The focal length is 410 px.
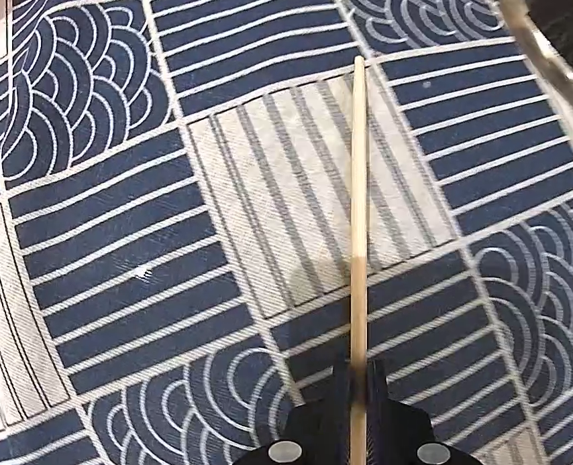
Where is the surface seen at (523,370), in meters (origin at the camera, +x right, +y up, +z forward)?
(0.086, -0.050, 0.128)

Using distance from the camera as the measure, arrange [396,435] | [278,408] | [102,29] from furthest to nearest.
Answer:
[102,29], [278,408], [396,435]

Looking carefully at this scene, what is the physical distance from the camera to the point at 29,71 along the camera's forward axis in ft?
0.462

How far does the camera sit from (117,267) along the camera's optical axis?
13.0cm

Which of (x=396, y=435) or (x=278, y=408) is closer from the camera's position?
(x=396, y=435)

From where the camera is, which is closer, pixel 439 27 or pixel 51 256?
pixel 51 256

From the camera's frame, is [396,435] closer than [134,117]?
Yes

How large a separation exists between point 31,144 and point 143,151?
0.163ft

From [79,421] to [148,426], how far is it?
0.088 ft

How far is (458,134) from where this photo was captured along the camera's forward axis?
142mm

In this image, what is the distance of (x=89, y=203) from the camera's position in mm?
134

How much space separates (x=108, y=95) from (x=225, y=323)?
9.5cm

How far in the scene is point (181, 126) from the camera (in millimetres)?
139

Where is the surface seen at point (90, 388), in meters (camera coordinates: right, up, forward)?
(-0.069, -0.050, 0.123)

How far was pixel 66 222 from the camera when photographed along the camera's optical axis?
0.433 feet

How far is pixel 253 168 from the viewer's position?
13.7 cm

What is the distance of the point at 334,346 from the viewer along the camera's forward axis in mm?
128

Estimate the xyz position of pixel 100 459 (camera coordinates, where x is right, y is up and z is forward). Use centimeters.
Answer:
(-6.9, -7.6, 11.9)

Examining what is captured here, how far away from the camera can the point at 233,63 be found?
0.472 ft

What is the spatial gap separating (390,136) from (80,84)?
12.1cm

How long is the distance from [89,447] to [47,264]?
6.5cm

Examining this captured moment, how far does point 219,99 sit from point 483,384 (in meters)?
0.138

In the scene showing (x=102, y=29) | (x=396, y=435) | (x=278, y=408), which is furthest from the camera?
(x=102, y=29)
